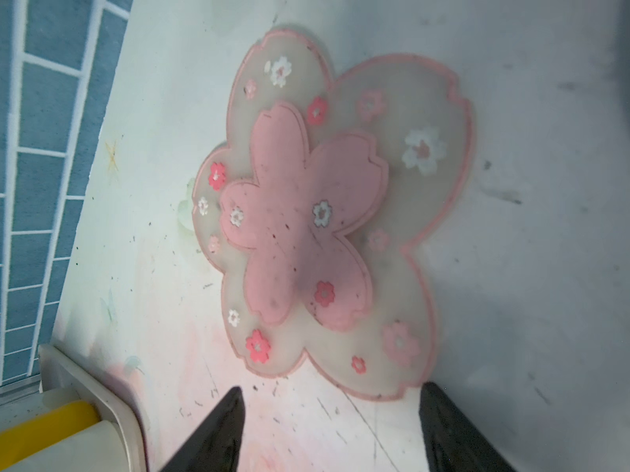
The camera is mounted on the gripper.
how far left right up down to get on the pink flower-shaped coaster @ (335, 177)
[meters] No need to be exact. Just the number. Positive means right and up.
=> [+0.00, +0.06]
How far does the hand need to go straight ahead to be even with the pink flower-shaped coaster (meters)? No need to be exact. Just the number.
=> 0.05
